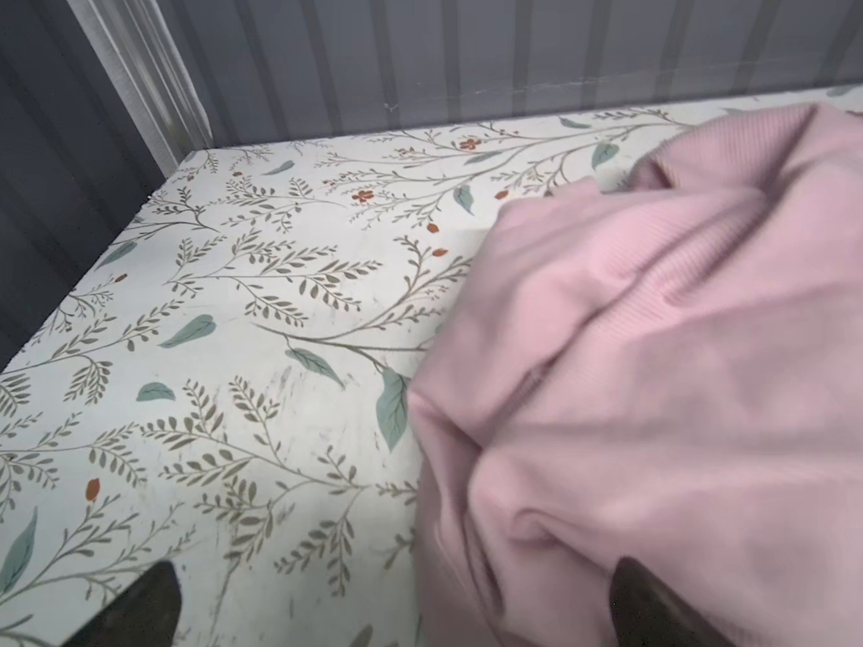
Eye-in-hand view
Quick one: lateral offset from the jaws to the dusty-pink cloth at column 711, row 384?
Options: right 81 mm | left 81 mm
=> right 81 mm
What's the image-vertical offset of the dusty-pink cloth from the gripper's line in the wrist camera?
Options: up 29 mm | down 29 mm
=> up 29 mm
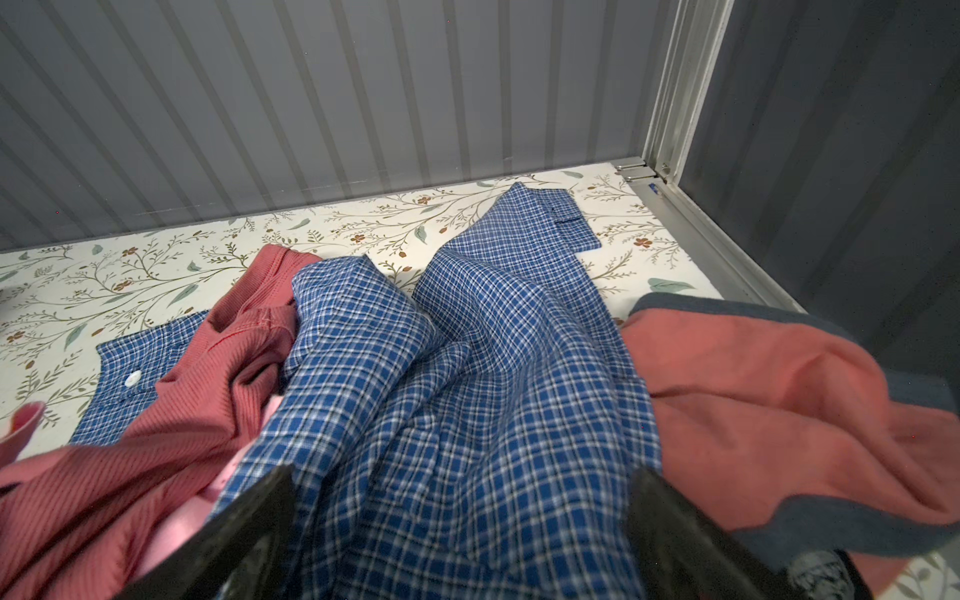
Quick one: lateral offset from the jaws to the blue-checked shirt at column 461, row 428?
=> Right 1 mm
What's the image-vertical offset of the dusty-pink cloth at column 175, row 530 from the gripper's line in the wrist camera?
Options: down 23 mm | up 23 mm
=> down 23 mm
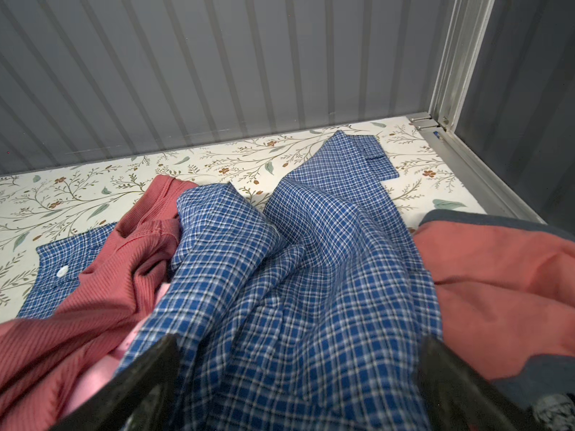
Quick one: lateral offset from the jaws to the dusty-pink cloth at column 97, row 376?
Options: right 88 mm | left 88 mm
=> left 88 mm
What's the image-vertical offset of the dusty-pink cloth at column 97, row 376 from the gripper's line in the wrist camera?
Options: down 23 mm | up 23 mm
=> down 23 mm
